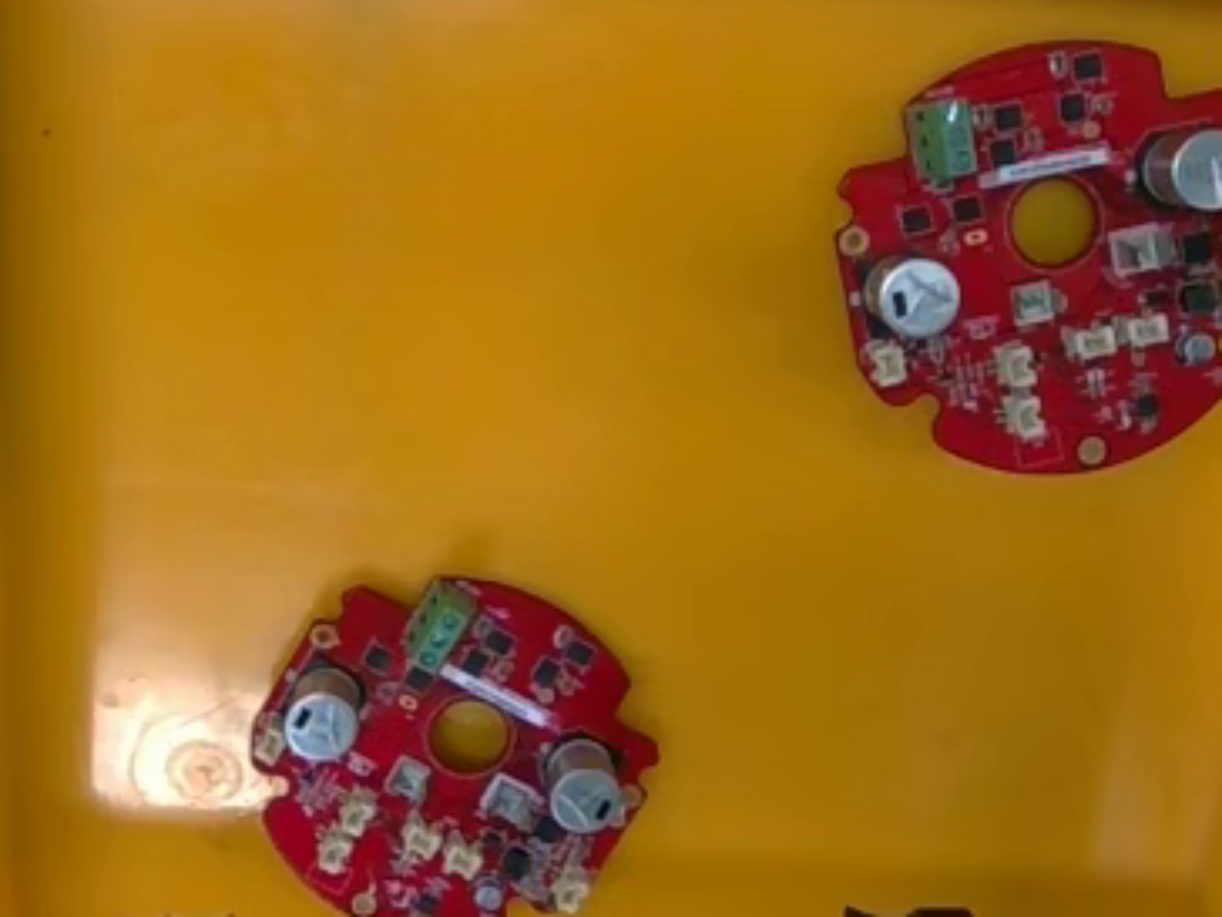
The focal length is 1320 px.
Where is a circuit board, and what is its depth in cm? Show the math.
Pixel: (931, 267)
Edges: (1020, 48), (1100, 463)
Size in pixels = sqrt((1100 - 1020)^2 + (463 - 48)^2) = 423 px
Physical size ≈ 9.0 cm
Depth = focal length * physical size / size in pixels = 1320 * 9.0 / 423 = 28.1 cm
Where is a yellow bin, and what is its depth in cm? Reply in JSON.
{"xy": [146, 213], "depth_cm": 28.2}
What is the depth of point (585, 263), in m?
0.285
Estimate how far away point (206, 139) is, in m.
0.278
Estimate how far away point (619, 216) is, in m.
0.282
